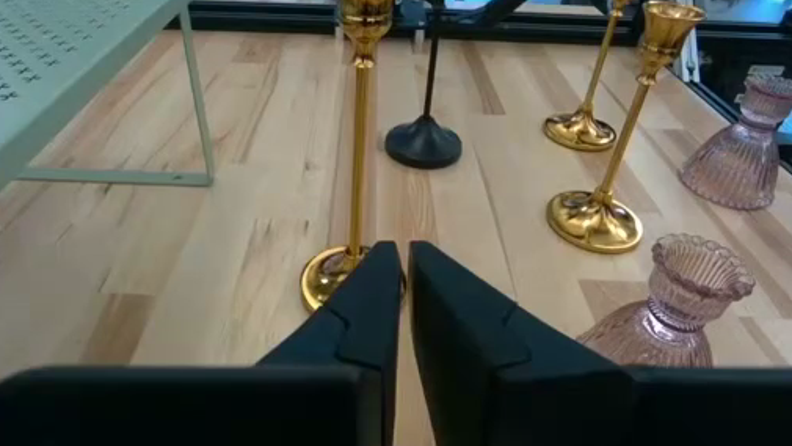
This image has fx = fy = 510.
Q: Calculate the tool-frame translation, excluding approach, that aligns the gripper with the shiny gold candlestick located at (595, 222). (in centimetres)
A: Right 16.2 cm, then down 10.0 cm
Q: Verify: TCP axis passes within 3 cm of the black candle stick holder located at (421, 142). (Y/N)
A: N
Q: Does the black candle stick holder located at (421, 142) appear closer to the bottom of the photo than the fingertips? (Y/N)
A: N
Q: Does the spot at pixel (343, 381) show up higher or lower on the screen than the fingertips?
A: Lower
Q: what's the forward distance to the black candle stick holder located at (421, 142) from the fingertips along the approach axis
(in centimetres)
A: Around 33.9 cm
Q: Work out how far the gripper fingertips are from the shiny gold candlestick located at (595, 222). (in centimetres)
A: Around 30.8 cm
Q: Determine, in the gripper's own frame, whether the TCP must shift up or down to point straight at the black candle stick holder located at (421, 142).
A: Down
